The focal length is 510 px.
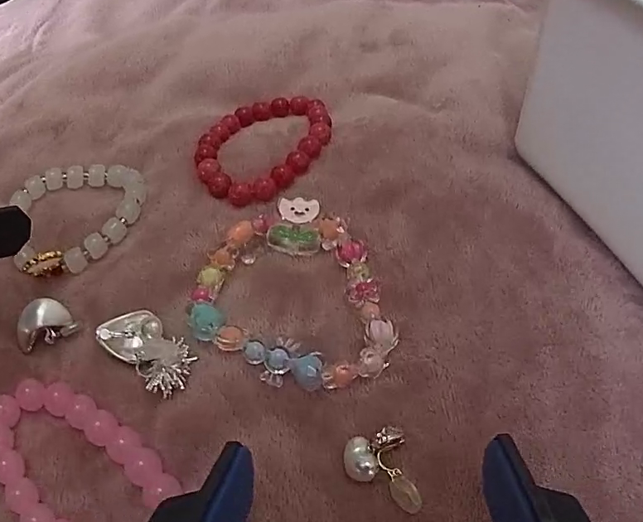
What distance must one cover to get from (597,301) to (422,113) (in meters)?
0.122

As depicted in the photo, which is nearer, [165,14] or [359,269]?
[359,269]

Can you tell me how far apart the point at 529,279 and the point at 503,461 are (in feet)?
0.295

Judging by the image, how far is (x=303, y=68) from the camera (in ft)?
0.877

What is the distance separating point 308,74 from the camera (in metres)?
0.263

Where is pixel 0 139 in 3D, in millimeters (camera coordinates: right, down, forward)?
(-179, -71, 237)

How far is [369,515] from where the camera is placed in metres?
0.121

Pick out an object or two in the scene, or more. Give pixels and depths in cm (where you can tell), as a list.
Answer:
- small pearl earring [384,466]: 13.0 cm
- pink bracelet [71,477]
- silver brooch [143,350]: 16.3 cm

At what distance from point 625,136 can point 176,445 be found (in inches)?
7.01

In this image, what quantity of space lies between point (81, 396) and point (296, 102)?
16.8 centimetres

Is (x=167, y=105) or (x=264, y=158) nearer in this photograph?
(x=264, y=158)

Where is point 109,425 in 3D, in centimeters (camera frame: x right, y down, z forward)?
(-7.0, 5.1, 14.9)

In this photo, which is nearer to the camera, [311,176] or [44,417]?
[44,417]

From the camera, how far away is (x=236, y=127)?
236 mm

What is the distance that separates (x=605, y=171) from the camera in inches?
6.52

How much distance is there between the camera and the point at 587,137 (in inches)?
6.66

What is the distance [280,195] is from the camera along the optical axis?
0.208m

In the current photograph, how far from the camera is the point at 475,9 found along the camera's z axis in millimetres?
317
